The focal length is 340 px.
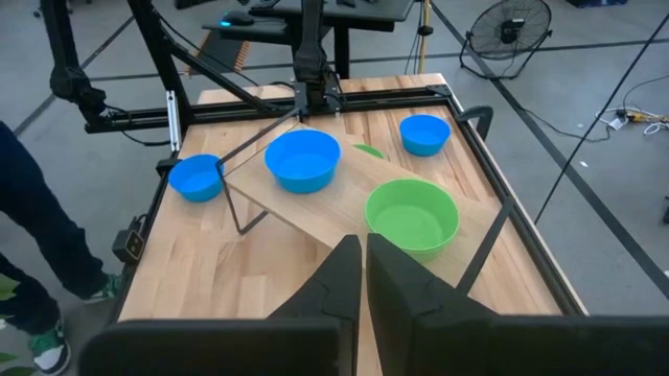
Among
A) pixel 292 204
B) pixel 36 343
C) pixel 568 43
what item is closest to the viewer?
pixel 292 204

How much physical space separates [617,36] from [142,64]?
14.627 ft

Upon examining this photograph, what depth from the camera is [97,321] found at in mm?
1429

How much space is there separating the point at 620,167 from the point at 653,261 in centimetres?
66.6

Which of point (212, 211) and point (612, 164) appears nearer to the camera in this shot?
point (212, 211)

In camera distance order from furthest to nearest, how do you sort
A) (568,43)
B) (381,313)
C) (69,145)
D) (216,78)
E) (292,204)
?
(568,43), (69,145), (216,78), (292,204), (381,313)

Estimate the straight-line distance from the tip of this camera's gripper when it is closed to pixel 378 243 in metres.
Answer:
0.015

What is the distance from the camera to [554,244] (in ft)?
5.284

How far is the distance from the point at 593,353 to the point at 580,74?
11.369 feet

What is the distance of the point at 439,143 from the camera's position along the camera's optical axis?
30.16 inches

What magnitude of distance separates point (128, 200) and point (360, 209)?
1.829 m

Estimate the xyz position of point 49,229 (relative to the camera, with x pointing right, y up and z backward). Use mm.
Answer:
(-996, -138, -1184)

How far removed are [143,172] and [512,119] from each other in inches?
96.29

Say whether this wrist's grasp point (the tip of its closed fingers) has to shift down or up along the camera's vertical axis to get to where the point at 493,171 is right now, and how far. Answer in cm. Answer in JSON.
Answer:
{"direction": "up", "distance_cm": 5.9}

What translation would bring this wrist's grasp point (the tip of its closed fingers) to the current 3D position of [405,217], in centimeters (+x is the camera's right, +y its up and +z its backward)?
(9.1, -2.0, -36.3)

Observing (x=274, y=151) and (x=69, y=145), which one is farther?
(x=69, y=145)

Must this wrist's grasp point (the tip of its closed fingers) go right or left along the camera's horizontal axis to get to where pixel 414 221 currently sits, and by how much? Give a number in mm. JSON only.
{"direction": "right", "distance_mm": 103}

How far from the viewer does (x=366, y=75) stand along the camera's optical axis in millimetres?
2871

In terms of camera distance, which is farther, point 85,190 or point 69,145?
point 69,145

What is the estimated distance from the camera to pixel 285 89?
1.046 metres

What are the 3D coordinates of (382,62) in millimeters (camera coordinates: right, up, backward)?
(450, 1152, -3044)

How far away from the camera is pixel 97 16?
412.3 centimetres

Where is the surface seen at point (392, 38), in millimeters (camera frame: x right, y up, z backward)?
(604, 1519, -3374)

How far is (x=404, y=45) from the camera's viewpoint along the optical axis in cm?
325.0

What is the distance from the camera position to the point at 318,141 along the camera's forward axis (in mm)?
572

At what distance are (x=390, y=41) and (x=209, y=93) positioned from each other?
2727 mm

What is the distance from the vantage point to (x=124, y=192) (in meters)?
1.940
